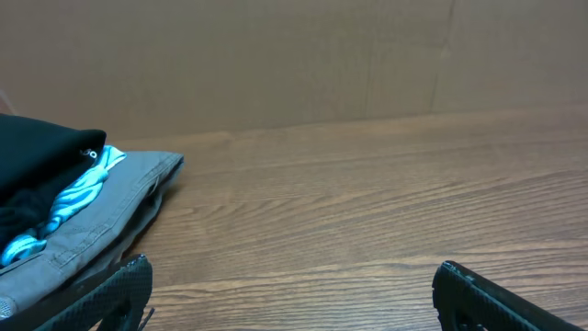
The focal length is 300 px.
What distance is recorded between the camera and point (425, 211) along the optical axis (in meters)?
0.369

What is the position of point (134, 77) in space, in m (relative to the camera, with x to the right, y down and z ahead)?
(-0.287, -0.159, 0.528)

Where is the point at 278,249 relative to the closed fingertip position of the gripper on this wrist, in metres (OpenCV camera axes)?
(-0.017, 0.057, 0.231)

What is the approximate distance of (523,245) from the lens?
31.4 centimetres

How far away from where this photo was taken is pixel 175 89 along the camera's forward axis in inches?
21.61

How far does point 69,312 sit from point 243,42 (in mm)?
522

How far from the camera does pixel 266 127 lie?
612 mm

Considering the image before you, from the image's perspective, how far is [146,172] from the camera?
1.158 feet

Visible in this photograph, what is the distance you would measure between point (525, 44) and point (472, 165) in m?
0.325

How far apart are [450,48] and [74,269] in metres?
0.658

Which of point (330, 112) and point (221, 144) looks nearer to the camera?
point (221, 144)

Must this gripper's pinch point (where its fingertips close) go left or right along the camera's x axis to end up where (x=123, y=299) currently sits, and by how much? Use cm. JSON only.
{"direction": "left", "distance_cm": 4.6}

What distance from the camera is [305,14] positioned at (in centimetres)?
50.8

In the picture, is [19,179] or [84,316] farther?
[19,179]

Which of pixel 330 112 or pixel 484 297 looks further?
pixel 330 112

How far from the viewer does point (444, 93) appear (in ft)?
2.029

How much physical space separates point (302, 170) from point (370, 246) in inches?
7.02

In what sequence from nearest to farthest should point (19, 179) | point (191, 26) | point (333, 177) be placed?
1. point (19, 179)
2. point (333, 177)
3. point (191, 26)

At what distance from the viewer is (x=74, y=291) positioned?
0.220 ft

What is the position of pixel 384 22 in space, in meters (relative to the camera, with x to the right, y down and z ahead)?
(0.159, -0.257, 0.530)

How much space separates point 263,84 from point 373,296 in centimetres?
42.2

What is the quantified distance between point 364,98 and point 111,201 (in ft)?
1.562

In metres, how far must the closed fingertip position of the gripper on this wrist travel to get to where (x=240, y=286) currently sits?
0.215

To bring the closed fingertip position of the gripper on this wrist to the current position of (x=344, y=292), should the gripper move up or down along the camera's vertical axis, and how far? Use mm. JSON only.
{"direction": "down", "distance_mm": 83}

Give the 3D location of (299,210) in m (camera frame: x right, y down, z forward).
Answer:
(0.005, 0.055, 0.383)

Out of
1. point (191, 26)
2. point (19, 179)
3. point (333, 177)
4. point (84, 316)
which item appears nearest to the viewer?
point (84, 316)

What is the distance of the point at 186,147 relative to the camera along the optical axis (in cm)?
54.9
